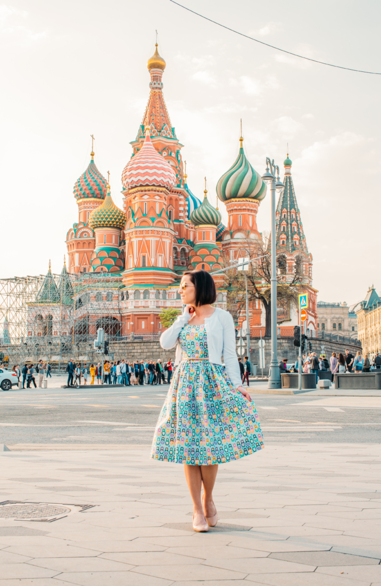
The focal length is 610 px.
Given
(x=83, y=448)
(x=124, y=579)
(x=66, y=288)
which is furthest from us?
(x=66, y=288)

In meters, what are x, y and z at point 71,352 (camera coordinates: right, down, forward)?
(-10.36, 5.17, 53.56)

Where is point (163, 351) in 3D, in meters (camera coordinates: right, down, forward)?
(-2.42, 5.19, 54.25)

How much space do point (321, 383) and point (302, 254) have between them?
4144 centimetres

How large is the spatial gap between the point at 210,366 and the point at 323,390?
18950 mm

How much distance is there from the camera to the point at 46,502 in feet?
14.7

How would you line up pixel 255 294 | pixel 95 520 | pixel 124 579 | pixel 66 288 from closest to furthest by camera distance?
pixel 124 579 < pixel 95 520 < pixel 255 294 < pixel 66 288

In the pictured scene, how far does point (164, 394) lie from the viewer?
23078 millimetres

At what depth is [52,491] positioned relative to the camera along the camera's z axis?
4.95 metres

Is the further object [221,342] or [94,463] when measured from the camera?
[94,463]

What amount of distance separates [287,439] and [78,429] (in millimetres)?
4068

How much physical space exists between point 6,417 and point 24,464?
24.9ft

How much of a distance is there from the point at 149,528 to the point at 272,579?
1115 mm

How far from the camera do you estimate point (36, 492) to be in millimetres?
4879

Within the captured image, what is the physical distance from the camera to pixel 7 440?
31.0ft

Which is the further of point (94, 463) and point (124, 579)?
point (94, 463)

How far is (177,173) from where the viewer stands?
71.9m

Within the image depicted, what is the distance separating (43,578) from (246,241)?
216 feet

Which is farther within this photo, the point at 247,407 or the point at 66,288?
the point at 66,288

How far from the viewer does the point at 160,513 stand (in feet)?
13.8

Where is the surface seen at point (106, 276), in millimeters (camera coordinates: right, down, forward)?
(-9031, -1806, 66250)

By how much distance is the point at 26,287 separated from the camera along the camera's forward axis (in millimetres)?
52906

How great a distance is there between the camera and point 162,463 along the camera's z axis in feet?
22.4
